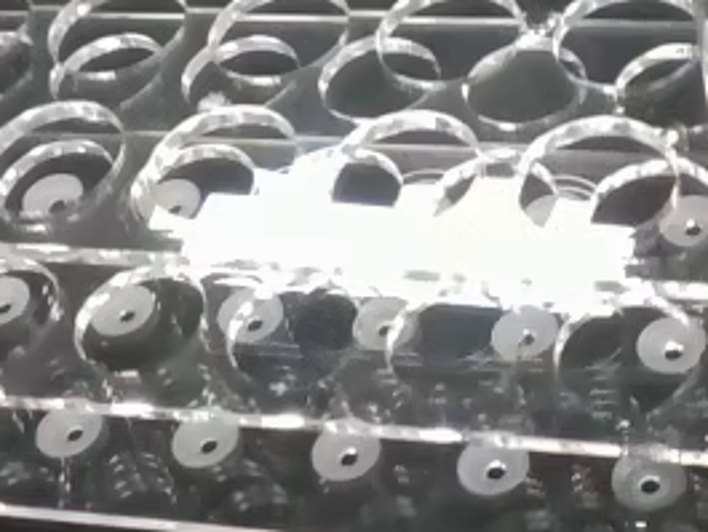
i need the depth for the surface at <428, 319>
Answer in meters.
0.224m, roughly.
the surface at <303, 6> further than 0.09m from cam
yes
Looking at this photo, is the surface at <631, 388> or the surface at <126, 509> farther from where the picture was taken?
The surface at <126, 509> is further.
I want to know how far the surface at <164, 354> is from the camera. Answer in meters.
It's 0.236m away.
